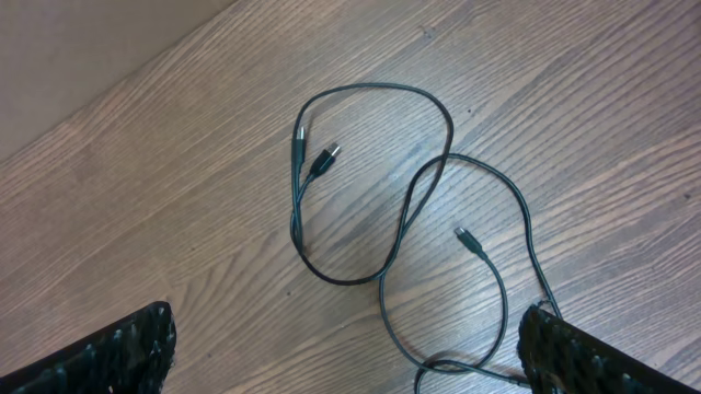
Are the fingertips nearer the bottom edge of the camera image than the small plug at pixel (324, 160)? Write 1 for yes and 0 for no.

1.

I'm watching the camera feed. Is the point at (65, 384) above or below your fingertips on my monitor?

The point at (65, 384) appears below the fingertips in the picture.

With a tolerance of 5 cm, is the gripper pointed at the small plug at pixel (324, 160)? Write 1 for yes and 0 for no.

0

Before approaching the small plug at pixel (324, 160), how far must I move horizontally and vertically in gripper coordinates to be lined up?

It's 0.028 m to the left and 0.058 m down.

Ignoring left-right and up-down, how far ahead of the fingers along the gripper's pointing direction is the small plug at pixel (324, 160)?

Looks like 0.284 m.

